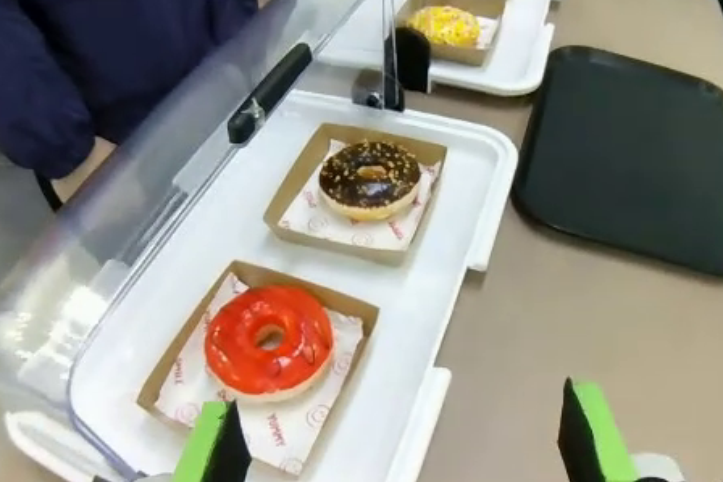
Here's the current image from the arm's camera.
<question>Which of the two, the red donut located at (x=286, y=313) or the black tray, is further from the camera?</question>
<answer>The black tray</answer>
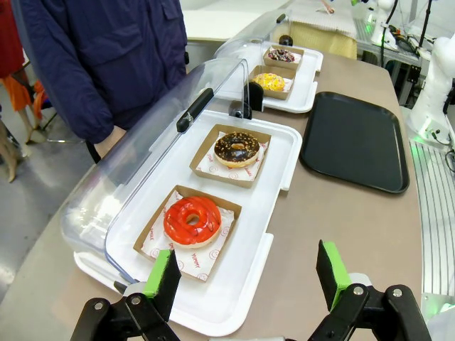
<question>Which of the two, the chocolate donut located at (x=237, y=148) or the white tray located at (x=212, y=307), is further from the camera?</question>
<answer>The chocolate donut</answer>
